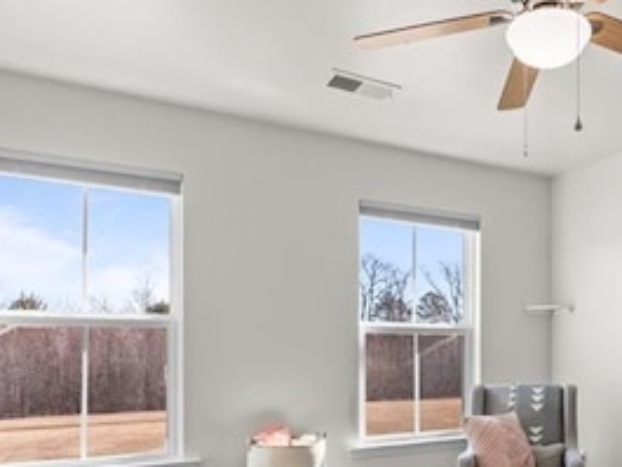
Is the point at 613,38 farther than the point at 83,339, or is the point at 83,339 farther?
the point at 83,339

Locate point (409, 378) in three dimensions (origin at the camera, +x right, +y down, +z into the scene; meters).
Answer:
(0.62, 0.91, 3.98)

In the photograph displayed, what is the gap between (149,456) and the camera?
340 centimetres

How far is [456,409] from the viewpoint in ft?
13.4

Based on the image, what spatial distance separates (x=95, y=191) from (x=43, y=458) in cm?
129

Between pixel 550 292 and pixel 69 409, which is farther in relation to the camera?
pixel 550 292

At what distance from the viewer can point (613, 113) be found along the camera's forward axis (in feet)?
10.7

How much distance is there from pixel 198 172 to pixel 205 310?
2.33ft

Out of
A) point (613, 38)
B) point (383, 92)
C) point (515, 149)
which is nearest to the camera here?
point (613, 38)

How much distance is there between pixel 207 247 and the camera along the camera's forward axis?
11.8 ft

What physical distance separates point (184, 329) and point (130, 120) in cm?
104

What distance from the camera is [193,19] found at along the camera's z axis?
9.05 feet

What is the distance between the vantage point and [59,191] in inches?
138

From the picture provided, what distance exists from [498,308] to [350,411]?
4.07 ft

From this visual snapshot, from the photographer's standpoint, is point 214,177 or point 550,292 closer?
point 214,177

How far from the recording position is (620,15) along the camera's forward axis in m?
2.35

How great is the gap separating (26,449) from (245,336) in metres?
1.10

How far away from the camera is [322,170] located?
388 centimetres

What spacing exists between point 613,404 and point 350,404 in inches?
64.2

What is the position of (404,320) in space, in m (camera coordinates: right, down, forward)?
(0.60, 0.55, 4.04)

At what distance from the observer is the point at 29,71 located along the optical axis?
3402mm

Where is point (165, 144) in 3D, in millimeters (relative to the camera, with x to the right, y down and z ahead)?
(-675, -415, 3612)

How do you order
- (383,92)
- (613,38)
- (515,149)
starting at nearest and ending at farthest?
(613,38) < (383,92) < (515,149)
